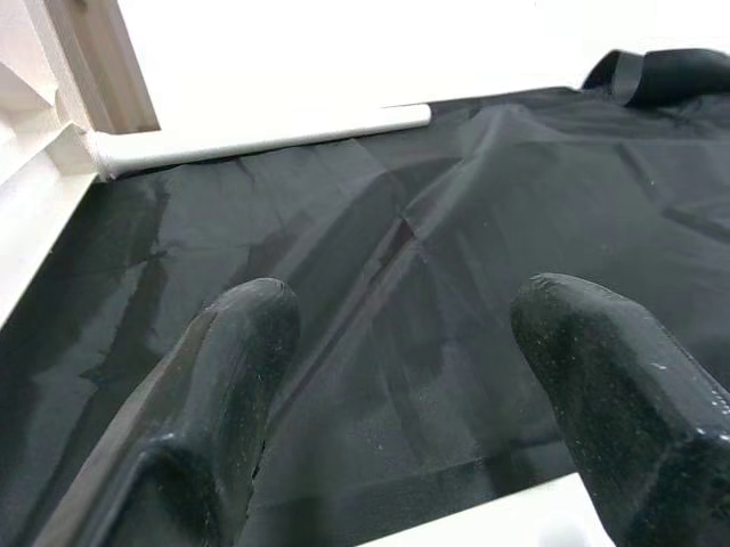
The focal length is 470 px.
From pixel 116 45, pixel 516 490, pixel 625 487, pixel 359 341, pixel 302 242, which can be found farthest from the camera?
pixel 116 45

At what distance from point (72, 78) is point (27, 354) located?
0.679ft

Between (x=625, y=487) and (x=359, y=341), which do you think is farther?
(x=359, y=341)

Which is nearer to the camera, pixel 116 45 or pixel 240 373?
pixel 240 373

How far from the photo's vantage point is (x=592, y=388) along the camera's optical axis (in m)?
0.073

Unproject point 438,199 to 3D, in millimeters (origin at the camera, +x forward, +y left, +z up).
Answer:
(328, -49, 51)

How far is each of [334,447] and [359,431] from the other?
0.036 feet

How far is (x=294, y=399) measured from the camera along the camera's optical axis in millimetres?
181

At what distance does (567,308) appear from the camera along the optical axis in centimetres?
8.2

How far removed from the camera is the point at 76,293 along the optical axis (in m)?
0.253

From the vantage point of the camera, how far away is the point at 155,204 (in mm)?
361

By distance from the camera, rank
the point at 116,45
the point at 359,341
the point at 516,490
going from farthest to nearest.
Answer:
1. the point at 116,45
2. the point at 359,341
3. the point at 516,490

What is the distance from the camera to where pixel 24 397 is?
185mm

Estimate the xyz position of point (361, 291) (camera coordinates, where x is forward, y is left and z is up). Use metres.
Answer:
(0.241, 0.004, -0.010)

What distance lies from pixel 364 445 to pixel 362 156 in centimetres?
30.7

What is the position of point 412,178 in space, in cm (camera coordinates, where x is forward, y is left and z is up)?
(36.8, -3.4, 7.5)

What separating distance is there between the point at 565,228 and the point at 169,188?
30.9 cm

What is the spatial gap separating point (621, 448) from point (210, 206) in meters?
0.331

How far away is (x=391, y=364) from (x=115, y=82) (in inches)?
15.09

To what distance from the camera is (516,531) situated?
0.131 metres

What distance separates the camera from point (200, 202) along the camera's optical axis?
358 millimetres

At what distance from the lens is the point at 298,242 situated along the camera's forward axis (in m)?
0.289

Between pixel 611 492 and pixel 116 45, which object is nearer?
pixel 611 492
